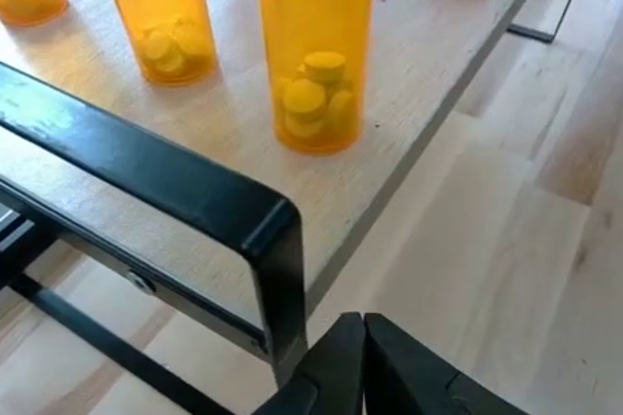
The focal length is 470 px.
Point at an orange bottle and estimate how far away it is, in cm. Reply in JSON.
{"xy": [167, 16], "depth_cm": 12.5}
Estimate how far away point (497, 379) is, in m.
0.237
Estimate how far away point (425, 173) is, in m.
0.318
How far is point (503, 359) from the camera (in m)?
0.243
